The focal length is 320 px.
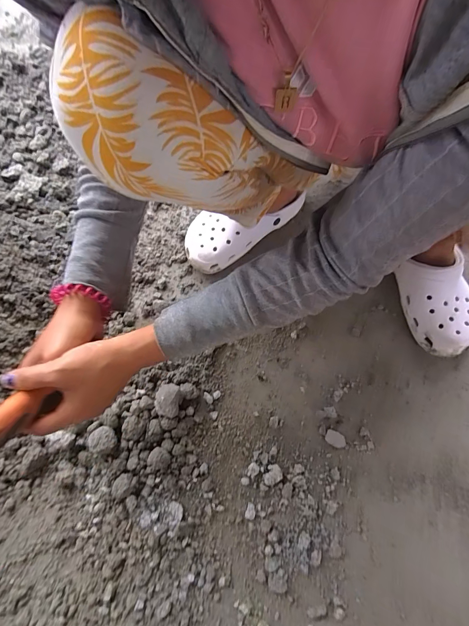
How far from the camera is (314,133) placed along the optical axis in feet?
0.750

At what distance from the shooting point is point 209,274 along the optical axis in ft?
1.810

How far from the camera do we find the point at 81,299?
1.070 feet

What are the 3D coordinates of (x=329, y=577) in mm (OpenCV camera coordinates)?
(120, 336, 404)

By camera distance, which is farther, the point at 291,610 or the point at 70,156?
the point at 70,156

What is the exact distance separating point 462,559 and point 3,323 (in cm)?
70.3

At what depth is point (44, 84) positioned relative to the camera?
0.711 meters

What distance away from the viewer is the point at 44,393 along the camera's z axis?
292mm

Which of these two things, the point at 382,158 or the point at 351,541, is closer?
the point at 382,158

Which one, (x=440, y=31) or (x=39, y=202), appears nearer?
(x=440, y=31)

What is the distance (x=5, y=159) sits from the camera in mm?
622

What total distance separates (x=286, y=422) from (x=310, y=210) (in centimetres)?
38.5

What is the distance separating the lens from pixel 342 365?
1.610ft

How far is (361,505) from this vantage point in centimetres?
43.1

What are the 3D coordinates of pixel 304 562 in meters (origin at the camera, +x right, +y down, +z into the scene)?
(0.089, 0.321, 0.408)

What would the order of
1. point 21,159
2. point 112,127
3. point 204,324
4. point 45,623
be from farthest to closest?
point 21,159 > point 45,623 > point 204,324 > point 112,127

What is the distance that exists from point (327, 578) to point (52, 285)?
579mm

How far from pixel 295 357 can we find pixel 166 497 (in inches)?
10.69

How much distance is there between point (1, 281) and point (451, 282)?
0.666 m

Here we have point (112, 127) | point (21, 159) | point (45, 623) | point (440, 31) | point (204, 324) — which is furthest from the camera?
point (21, 159)

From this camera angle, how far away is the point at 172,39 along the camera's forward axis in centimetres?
17.6

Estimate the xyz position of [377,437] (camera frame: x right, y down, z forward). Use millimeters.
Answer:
(204, 179, 455)

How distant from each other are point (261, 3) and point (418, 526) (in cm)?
56.1
